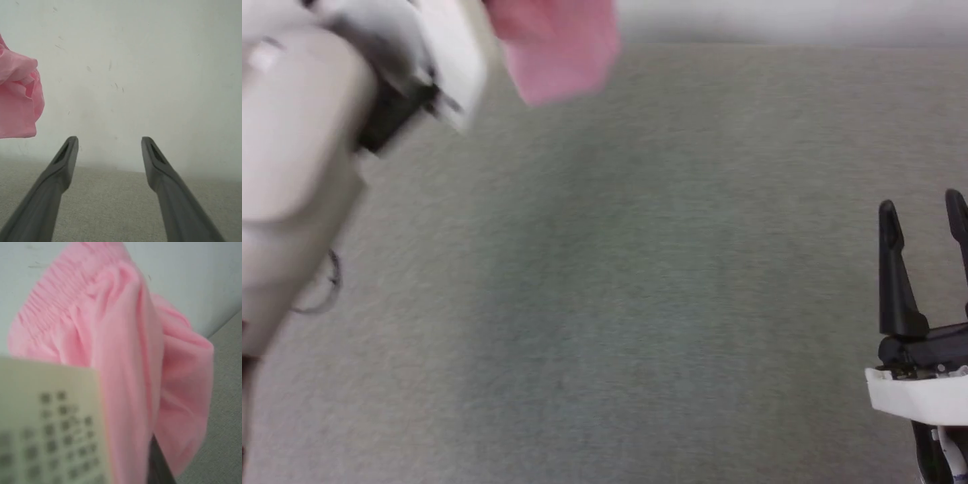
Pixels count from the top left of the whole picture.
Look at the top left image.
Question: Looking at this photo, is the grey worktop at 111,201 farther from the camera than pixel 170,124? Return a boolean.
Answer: false

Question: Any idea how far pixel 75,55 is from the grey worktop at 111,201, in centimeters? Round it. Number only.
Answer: 39

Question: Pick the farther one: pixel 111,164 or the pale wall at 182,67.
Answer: pixel 111,164

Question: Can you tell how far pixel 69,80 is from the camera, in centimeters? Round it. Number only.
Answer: 49

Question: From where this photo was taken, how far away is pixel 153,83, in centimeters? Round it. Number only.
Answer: 44

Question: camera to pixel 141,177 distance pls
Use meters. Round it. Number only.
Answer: 0.40

